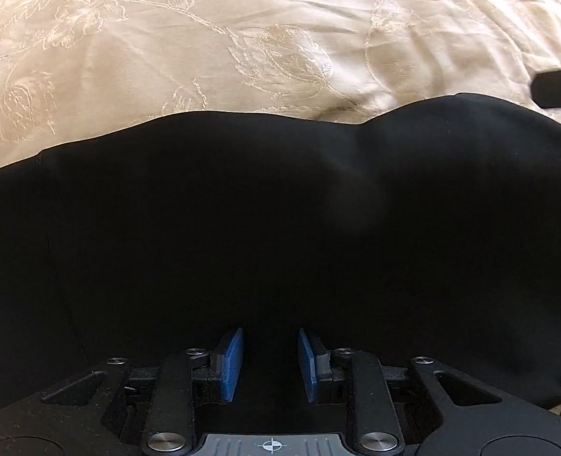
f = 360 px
Which is farther from the spot the photo was taken from, the cream bedspread at x=129, y=29 or the spot at x=86, y=180? the cream bedspread at x=129, y=29
What distance separates the spot at x=276, y=318 from the camera? 14.0 cm
Camera distance of the spot at x=355, y=33? 19.9 cm
In terms of distance to the camera, which is greater: the spot at x=154, y=340 or the spot at x=104, y=374? the spot at x=154, y=340
Which sits in front relative to the camera, the spot at x=98, y=113 or the spot at x=524, y=263? the spot at x=524, y=263
How far is it from the spot at x=104, y=374 over to the cream bedspread at x=129, y=29? 21.1 cm
